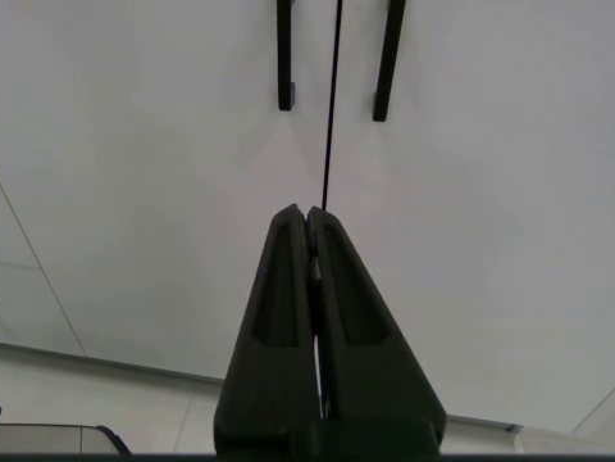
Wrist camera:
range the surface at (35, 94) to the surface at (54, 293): 13 inches
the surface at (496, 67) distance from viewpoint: 13 inches
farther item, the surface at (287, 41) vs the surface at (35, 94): The surface at (35, 94)
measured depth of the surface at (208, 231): 19 inches
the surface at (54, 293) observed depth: 24 inches
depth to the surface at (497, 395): 24 inches
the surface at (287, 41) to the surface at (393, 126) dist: 5 inches
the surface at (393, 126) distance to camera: 15 inches
